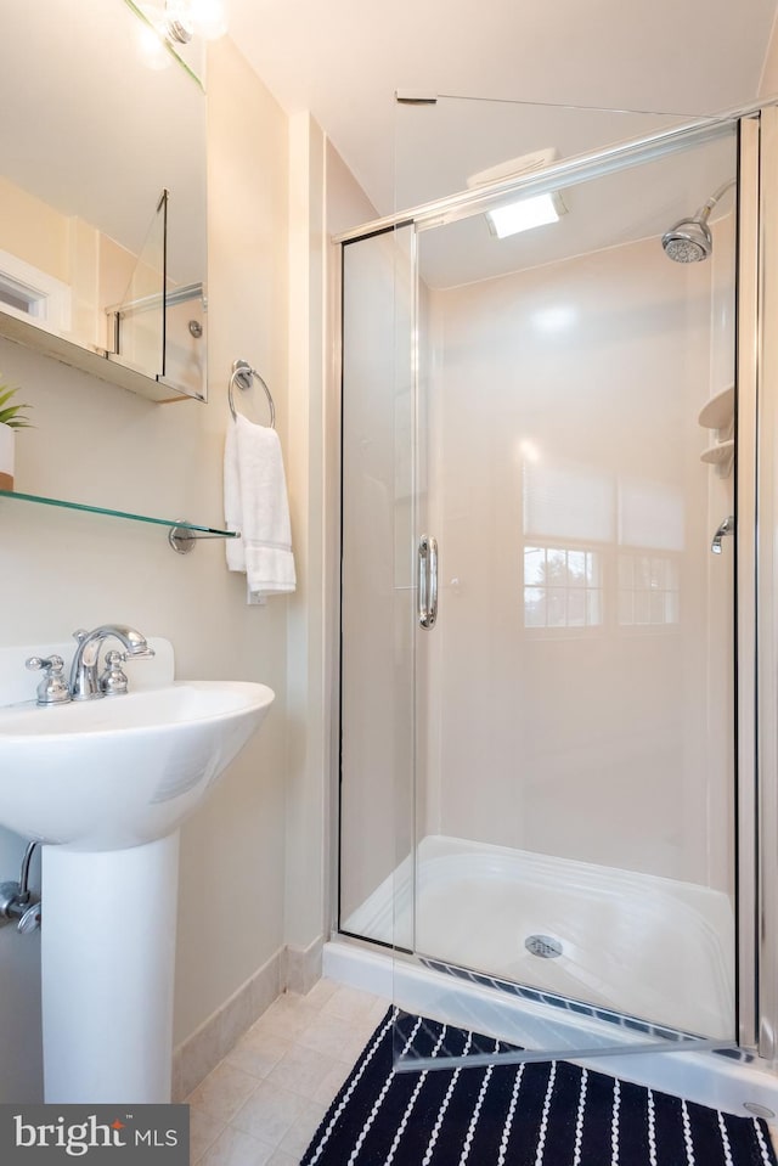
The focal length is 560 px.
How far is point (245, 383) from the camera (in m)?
1.398
